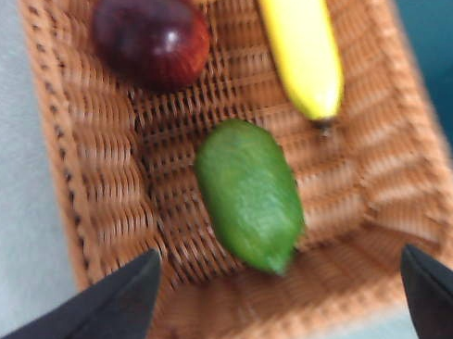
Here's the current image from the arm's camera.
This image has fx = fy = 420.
1. How far does the hand need to go straight ahead to be even with the dark red-purple fruit at x=150, y=32?
(A) 5.9 cm (B) 12.2 cm
B
2. Which direction, left or right, aligns the end effector with the wicker basket at x=72, y=168?
(A) left (B) right
A
3. Fingertips to the banana at x=294, y=28, what's the distance?
(A) 16.8 cm (B) 4.1 cm (C) 6.6 cm (D) 10.5 cm
A
4. Gripper needs to go left or right to reach the avocado at x=249, y=197?
(A) left (B) right
A
5. Q: lateral offset of the dark red-purple fruit at x=150, y=32 from the end effector's fingertips.
(A) 6.9 cm right (B) 6.9 cm left
B
6. How far should I advance the hand so its fingertips are level with the wicker basket at x=72, y=168?
(A) 4.2 cm (B) 6.0 cm (C) 8.6 cm
C
